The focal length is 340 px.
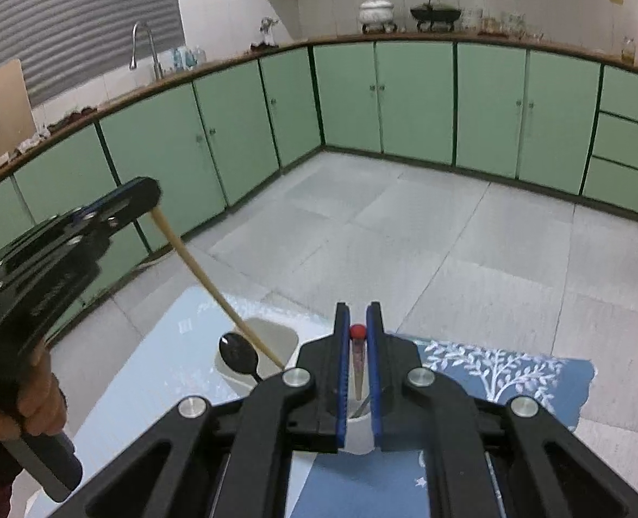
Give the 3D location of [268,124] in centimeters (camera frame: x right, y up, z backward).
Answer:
(-30.2, 76.4, -178.7)

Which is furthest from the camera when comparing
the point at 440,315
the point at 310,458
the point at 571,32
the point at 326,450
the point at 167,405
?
the point at 571,32

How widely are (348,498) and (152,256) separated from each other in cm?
153.8

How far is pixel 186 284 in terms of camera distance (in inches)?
54.32

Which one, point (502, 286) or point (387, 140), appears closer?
point (502, 286)

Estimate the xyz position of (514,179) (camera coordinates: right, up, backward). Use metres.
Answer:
(1.025, 0.410, -1.504)

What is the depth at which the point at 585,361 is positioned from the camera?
1.085ft

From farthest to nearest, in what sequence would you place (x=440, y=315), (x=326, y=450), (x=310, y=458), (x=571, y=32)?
(x=571, y=32) → (x=440, y=315) → (x=310, y=458) → (x=326, y=450)

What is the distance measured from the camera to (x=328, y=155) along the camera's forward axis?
2.186 m

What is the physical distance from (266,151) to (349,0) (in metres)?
1.355

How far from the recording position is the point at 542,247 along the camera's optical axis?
45.88 inches

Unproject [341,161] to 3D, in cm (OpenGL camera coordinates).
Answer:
(13.6, 62.8, -208.5)

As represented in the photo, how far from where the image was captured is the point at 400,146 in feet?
6.088

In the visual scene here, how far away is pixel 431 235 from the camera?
1.363 m

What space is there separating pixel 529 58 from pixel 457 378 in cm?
148.5

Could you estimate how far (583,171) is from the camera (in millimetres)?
1204

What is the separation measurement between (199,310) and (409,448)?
487mm

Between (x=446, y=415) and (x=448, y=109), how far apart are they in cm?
178.3

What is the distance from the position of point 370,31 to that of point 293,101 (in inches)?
26.16

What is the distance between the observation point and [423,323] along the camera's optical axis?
1032 mm

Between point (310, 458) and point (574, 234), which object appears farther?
point (574, 234)

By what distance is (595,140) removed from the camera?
42.28 inches

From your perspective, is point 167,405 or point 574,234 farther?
point 574,234
